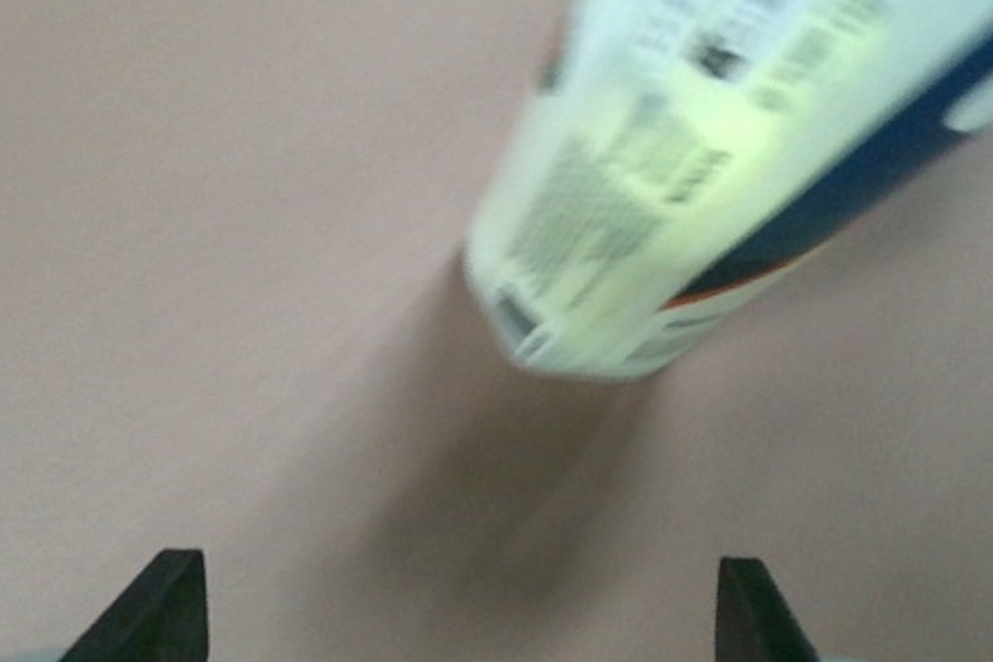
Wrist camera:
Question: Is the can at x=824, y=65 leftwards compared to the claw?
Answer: no

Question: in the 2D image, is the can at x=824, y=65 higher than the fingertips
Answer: yes

